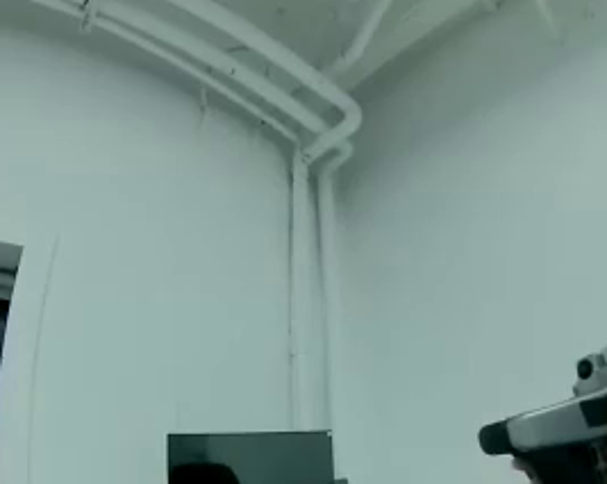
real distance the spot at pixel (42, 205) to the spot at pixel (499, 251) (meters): 1.7
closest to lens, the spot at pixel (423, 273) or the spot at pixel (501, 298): spot at pixel (501, 298)
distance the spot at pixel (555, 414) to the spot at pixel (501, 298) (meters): 1.2
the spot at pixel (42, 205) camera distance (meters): 1.1
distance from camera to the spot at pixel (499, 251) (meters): 1.3
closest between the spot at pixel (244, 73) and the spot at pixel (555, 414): spot at pixel (555, 414)
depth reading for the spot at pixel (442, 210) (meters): 1.5
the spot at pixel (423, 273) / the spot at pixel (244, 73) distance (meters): 1.2
